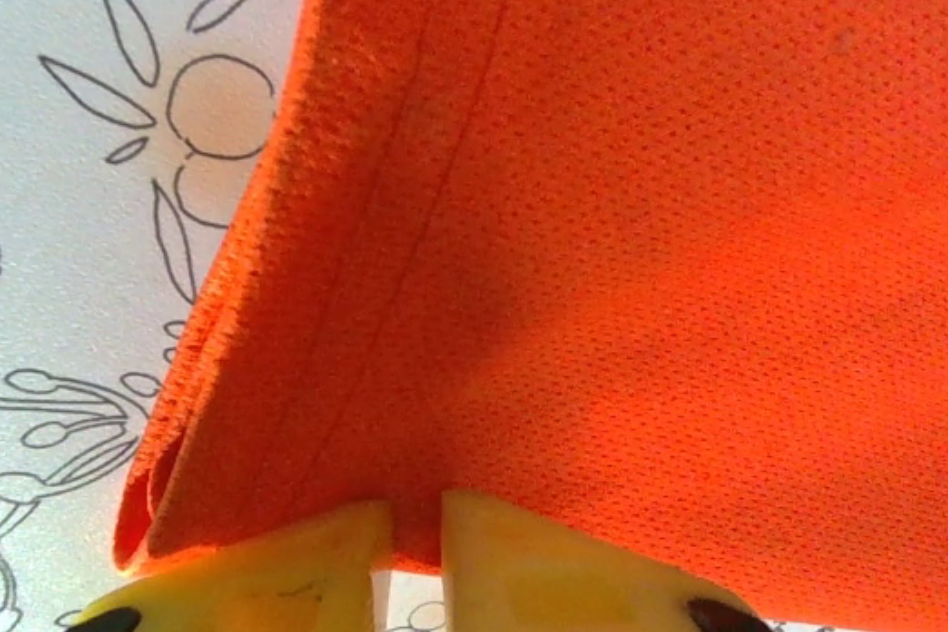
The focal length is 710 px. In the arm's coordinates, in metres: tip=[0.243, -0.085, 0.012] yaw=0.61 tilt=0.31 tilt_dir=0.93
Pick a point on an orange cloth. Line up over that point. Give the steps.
Orange cloth: pixel (602, 240)
Going straight down, the gripper lands at: (413, 528)
Offset right in the image ≈ 0.023 m
Offset up in the image ≈ 0.038 m
Image right, in the arm's axes = (cos(yaw), sin(yaw)) = (cos(0.61), sin(0.61)) = (0.820, 0.573)
Image up, in the arm's axes = (-sin(yaw), cos(yaw)) = (-0.573, 0.820)
Move = offset right × image right + offset up × image up = 0.023 × (0.820, 0.573) + 0.038 × (-0.573, 0.820) = (-0.003, 0.044) m
Goal = tip + move = (0.243, -0.085) + (-0.003, 0.044) = (0.240, -0.041) m
Distance to move = √((-0.003)² + 0.044²) = 0.044 m
Lined up already (within 0.02 m)? 0.044 ≥ 0.02, so no
